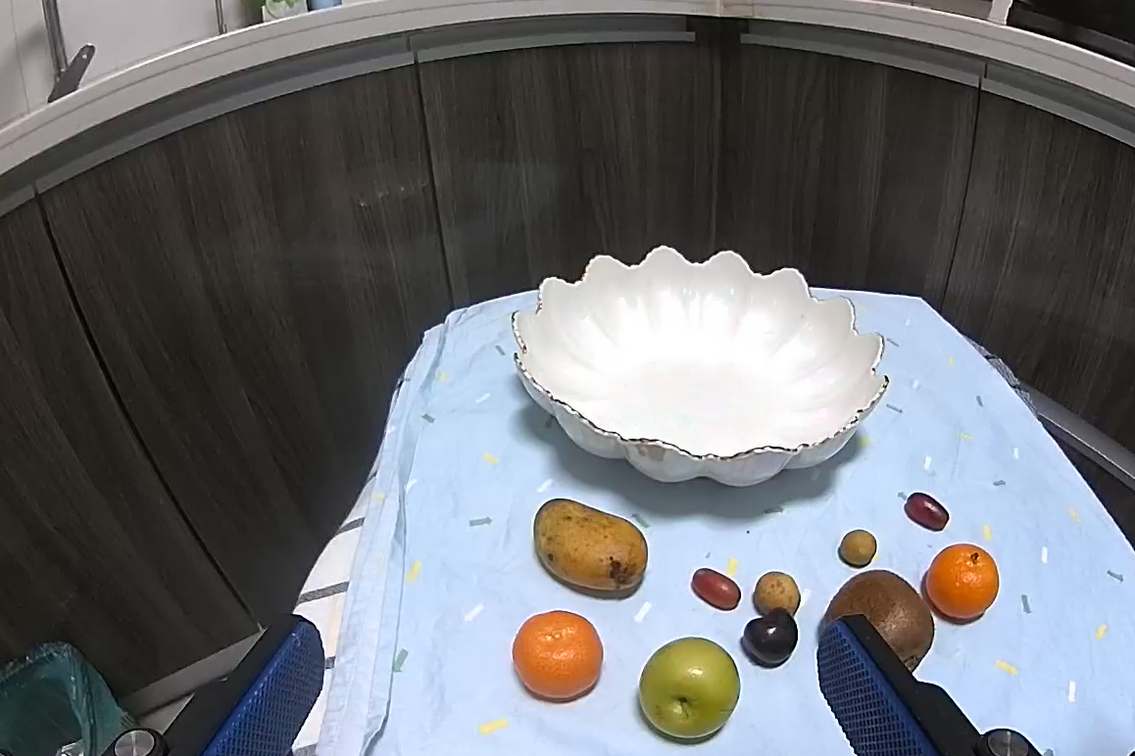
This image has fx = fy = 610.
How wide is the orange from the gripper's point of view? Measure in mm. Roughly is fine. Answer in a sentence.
Edge to edge, the orange spans 44 millimetres.
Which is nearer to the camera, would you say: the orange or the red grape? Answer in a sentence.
Out of the orange and the red grape, closest to the camera is the orange.
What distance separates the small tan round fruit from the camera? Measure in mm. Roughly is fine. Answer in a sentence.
The depth of the small tan round fruit is 306 millimetres.
